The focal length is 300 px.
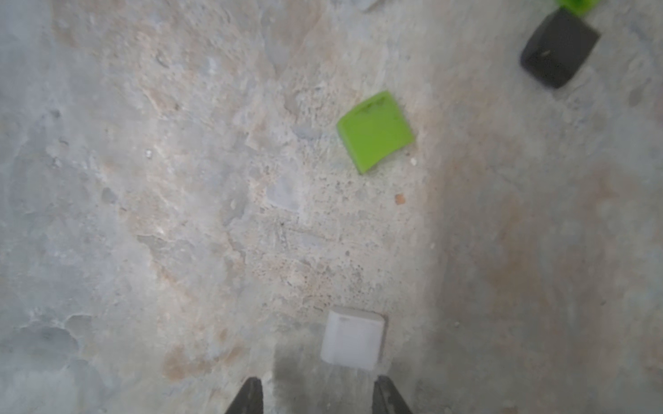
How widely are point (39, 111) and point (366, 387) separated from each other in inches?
5.59

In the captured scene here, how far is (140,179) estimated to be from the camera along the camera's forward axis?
9.8 cm

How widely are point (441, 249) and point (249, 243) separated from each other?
0.067m

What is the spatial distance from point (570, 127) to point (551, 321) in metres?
0.064

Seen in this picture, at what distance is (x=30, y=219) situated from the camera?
0.096 meters

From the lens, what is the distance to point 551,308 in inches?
4.44

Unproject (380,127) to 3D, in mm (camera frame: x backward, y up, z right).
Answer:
(-94, 22, 15)

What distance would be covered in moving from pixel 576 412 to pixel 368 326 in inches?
3.52

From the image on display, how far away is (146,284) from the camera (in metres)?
0.101

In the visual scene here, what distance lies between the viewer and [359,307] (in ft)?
0.354

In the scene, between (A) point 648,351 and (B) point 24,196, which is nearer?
(B) point 24,196

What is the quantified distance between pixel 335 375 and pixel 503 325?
64 mm

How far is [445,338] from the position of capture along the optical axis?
0.111 metres

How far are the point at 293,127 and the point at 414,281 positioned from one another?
0.215ft

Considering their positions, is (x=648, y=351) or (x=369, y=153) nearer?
(x=369, y=153)

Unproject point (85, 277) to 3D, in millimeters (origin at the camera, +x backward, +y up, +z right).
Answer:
(-100, -23, -85)

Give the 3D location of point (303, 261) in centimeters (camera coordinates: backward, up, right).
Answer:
(-10.5, -1.8, -1.0)

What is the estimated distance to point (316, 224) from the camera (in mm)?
104

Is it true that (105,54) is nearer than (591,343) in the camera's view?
Yes

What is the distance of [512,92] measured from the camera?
105 mm

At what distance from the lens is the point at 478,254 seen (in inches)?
4.29
